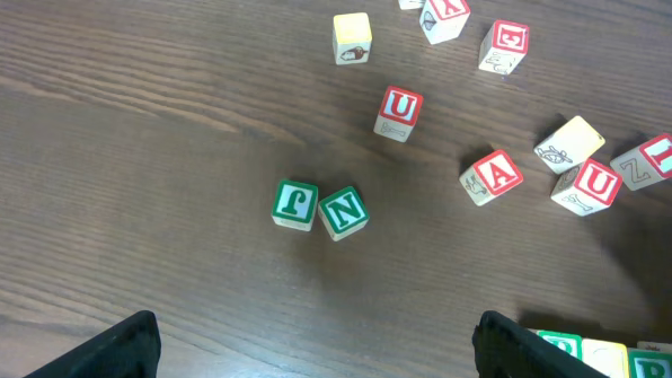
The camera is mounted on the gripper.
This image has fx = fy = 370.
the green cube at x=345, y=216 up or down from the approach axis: down
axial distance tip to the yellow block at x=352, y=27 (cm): 28.0
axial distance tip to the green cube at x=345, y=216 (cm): 17.0
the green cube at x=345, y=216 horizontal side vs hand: right
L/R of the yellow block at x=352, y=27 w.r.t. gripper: right
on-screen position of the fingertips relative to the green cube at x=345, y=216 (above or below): below
